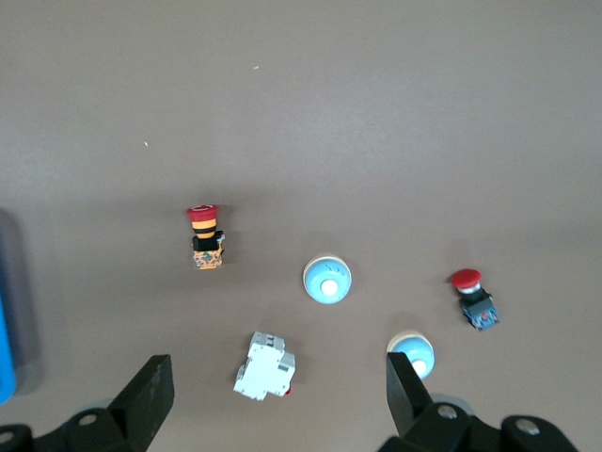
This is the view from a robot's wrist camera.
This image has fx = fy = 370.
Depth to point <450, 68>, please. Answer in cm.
45.0 cm
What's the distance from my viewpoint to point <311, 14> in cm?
43.3 cm
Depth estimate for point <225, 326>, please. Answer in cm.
50.3 cm
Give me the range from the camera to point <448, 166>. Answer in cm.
47.3 cm
